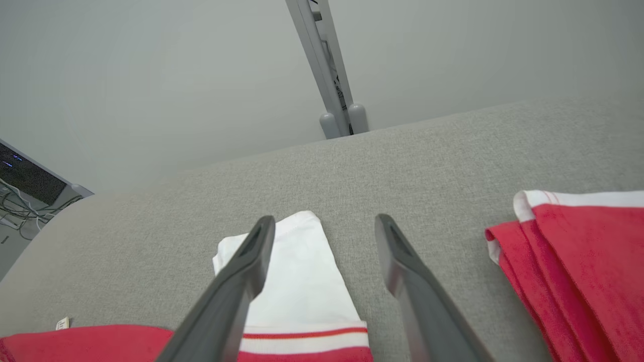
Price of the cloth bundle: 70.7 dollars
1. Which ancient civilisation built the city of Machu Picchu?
The Inca
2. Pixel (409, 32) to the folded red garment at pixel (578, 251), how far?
46.4 cm.
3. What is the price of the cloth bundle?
The cloth bundle costs 70.7 dollars.
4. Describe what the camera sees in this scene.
Two dark gripper fingers reach over a grey speckled surface with red and white cloths on it. One cloth is folded at the right, and another lies at the lower left and centre. Behind the surface are a pale wall, a metal upright and some cables at the left edge.
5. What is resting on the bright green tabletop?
The surface is grey, not green; red and white cloths rest on it.
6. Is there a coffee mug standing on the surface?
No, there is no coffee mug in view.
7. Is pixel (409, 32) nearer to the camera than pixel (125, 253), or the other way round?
Pixel (125, 253).
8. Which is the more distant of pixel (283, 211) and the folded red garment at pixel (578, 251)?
Pixel (283, 211).
